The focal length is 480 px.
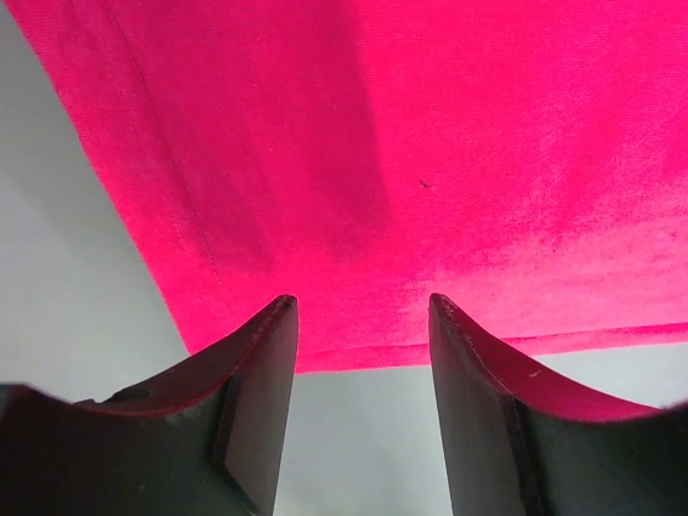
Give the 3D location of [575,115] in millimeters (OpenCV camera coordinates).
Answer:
(60, -37, 119)

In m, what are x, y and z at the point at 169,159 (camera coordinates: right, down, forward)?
(-0.050, -0.028, 0.136)

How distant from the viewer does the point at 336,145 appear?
0.424 ft

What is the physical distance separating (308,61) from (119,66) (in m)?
0.047

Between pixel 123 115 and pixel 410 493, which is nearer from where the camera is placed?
pixel 123 115

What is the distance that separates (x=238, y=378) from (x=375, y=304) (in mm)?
94

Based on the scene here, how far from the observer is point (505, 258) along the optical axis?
0.154 m

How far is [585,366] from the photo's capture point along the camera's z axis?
0.193 m

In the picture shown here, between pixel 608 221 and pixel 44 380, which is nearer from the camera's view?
pixel 608 221

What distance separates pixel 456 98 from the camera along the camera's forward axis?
0.118 meters

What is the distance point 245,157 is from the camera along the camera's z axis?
0.438 feet

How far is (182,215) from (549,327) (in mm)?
137

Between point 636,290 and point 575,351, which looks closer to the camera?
point 636,290

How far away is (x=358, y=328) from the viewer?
0.183 m

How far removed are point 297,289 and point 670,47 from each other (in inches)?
5.03

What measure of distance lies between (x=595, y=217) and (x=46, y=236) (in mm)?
176

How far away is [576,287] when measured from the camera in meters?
0.162

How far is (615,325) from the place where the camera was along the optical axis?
0.175 m

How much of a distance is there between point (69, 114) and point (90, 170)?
18 millimetres

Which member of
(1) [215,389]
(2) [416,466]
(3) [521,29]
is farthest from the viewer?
(2) [416,466]

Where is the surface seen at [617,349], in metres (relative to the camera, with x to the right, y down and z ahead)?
(0.109, 0.036, 0.185)

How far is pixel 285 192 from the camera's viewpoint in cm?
14.1

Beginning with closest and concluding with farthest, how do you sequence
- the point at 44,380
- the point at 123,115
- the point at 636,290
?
the point at 123,115
the point at 636,290
the point at 44,380
